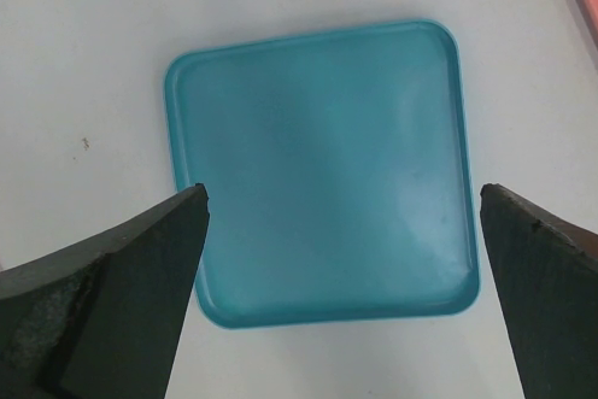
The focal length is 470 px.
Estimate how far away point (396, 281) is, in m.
0.31
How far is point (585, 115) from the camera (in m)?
0.29
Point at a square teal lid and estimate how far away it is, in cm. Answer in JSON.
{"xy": [323, 141], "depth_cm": 30.5}
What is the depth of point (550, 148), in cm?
29.2
